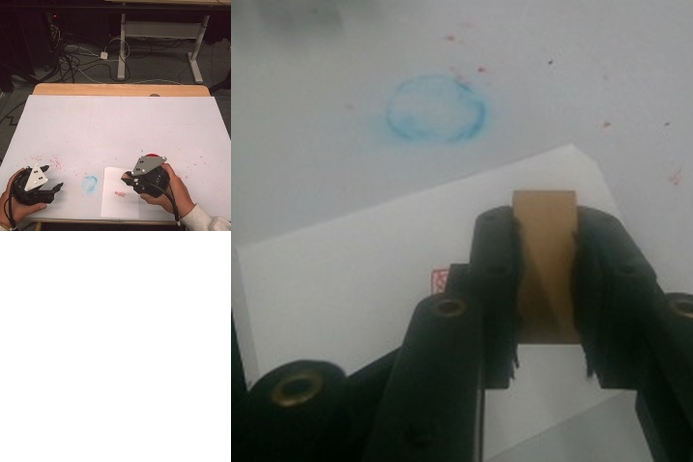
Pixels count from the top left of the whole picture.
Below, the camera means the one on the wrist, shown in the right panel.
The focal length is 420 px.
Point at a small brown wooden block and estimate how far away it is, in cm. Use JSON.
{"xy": [545, 253], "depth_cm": 10.2}
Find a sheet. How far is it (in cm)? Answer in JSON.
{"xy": [333, 289], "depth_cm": 16.1}
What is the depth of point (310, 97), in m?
0.204
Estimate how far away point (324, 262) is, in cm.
16.6
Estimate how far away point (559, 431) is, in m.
0.144
